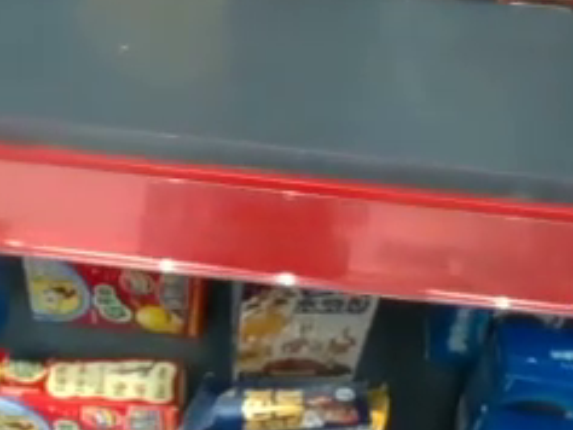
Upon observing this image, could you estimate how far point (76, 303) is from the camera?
67.0cm

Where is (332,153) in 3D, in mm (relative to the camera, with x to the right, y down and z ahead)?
(15, -22, 280)

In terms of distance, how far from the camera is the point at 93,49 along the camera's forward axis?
30.3cm

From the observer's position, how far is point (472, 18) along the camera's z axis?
348 millimetres

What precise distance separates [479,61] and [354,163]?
8.5cm

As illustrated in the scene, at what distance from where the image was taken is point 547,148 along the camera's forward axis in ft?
0.97

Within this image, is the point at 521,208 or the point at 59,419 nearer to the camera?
the point at 521,208

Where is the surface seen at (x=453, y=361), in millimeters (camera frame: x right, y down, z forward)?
(141, 125, 700)

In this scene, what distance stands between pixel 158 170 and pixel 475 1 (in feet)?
0.56

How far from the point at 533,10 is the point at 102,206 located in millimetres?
209

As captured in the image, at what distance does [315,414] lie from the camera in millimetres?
505

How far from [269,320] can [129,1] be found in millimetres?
340

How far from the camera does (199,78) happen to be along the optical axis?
29.9 cm

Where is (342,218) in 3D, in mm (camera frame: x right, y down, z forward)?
(18, 1, 278)

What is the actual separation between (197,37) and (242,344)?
0.36 meters

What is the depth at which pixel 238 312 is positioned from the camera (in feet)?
2.00

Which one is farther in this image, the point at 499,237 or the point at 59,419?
the point at 59,419

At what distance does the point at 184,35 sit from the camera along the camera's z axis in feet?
1.04

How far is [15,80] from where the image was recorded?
0.938 feet

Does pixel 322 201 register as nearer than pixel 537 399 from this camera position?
Yes

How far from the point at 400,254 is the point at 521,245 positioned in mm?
41
